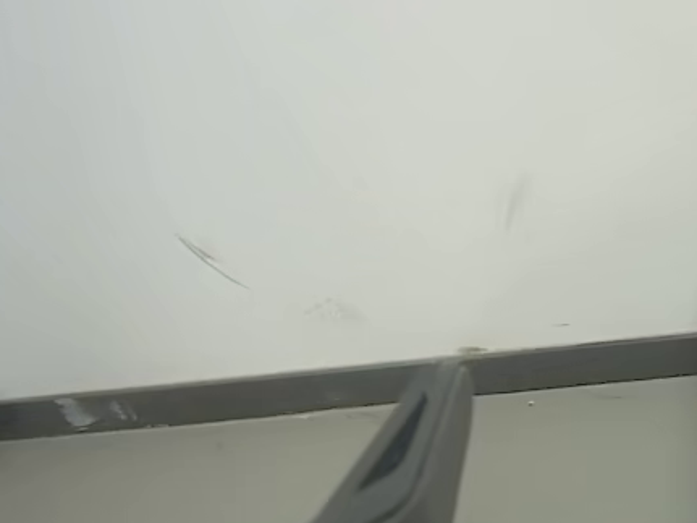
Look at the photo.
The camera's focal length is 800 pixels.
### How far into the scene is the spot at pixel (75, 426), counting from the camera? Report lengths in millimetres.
902mm.

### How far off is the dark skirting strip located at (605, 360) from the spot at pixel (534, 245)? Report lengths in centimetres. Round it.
Around 13cm.

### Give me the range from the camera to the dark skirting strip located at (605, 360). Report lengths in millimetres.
Its depth is about 708mm.

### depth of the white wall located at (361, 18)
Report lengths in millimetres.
615mm from the camera.

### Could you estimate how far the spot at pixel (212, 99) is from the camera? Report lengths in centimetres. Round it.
I'd say 68cm.

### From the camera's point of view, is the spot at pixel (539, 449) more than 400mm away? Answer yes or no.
yes

